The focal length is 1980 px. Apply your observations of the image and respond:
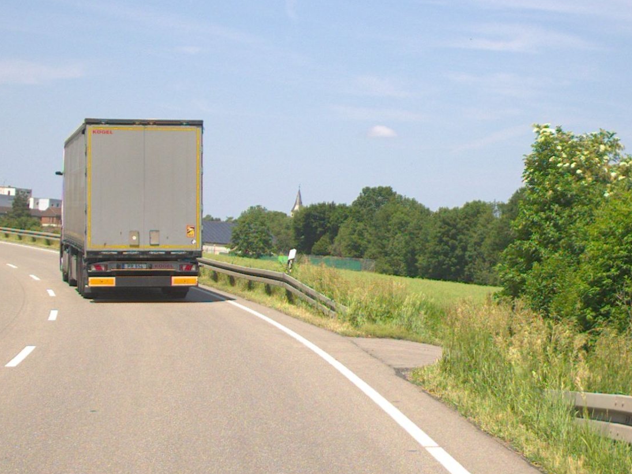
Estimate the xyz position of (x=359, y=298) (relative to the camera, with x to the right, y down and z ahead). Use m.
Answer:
(0.74, 1.05, 33.57)

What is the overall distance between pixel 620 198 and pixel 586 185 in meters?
0.80

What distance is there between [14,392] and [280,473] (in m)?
6.88

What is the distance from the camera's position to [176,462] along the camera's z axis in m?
13.6

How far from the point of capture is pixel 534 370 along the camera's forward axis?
16.4 meters

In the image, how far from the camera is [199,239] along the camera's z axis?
139ft

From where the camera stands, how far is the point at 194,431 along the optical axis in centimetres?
1553

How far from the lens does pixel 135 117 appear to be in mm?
42035

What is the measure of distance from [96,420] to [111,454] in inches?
104

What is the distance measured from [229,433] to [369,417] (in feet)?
5.75

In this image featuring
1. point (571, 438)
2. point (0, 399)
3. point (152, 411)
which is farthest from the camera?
point (0, 399)

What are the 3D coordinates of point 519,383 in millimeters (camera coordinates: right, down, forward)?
(1770, 1264, 17137)

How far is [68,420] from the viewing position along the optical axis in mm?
16503

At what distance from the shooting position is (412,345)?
2717cm

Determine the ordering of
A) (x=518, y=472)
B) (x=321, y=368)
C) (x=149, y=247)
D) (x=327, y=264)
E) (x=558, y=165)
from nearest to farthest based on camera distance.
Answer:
(x=518, y=472) < (x=321, y=368) < (x=558, y=165) < (x=327, y=264) < (x=149, y=247)

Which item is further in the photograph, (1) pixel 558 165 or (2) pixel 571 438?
(1) pixel 558 165

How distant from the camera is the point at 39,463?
13.4m

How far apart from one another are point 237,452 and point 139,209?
28163 millimetres

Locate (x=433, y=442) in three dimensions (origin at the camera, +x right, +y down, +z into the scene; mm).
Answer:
(884, 1531, 14765)

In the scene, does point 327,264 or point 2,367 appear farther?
point 327,264

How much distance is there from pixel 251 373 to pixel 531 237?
15.2m

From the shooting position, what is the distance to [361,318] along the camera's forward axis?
32.6 metres

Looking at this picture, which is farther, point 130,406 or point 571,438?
point 130,406
